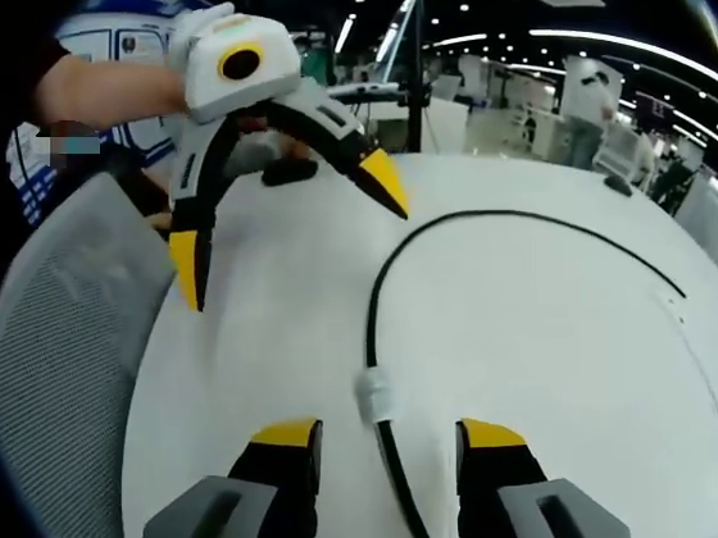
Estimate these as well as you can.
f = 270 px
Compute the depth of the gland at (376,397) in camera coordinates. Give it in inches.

The camera is 6 inches from the gland at (376,397).

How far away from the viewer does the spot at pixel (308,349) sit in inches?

Looks like 7 inches.

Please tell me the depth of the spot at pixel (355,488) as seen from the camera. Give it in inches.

It's roughly 4 inches from the lens.

